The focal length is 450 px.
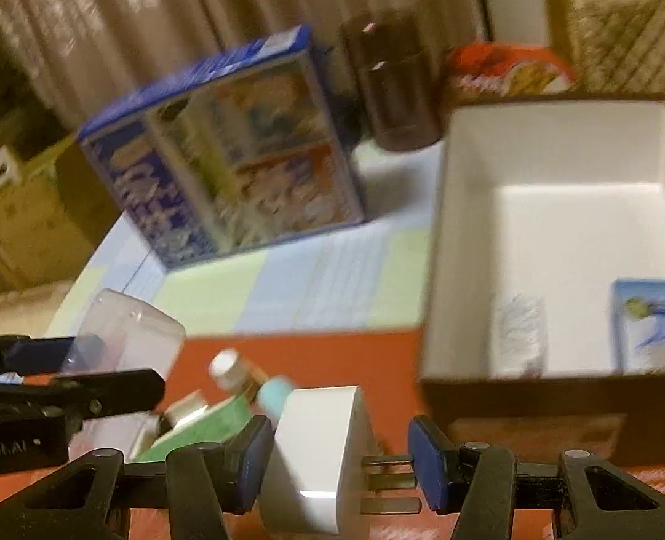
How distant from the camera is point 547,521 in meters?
0.241

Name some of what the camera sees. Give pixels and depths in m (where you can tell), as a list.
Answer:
- big blue cereal box (231, 154): 0.471 m
- small blue-and-white carton (653, 320): 0.276 m
- white plug adapter (320, 462): 0.110 m
- red mat (330, 363): 0.403 m
- brown jar (394, 80): 0.569 m
- green packet (219, 406)

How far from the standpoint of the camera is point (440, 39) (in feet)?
4.489

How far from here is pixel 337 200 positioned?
51.1cm

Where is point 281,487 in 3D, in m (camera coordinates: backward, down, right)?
(-0.107, 0.055, -0.013)

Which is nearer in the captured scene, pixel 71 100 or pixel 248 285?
pixel 248 285

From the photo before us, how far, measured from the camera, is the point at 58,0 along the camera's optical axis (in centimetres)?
134.6

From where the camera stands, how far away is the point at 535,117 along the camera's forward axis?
1.415 ft

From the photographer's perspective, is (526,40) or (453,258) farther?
(526,40)

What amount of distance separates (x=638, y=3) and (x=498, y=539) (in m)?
0.710

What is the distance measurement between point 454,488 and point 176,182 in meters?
0.478

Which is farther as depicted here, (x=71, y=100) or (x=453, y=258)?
(x=71, y=100)

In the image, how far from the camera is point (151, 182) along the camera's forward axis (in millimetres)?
495

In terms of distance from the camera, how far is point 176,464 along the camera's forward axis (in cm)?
8.3

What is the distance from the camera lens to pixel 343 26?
1.838 feet

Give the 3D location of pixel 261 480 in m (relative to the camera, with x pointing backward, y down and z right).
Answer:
(-0.106, 0.053, -0.018)

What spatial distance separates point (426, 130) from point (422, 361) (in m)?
0.460

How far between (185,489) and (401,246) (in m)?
0.431
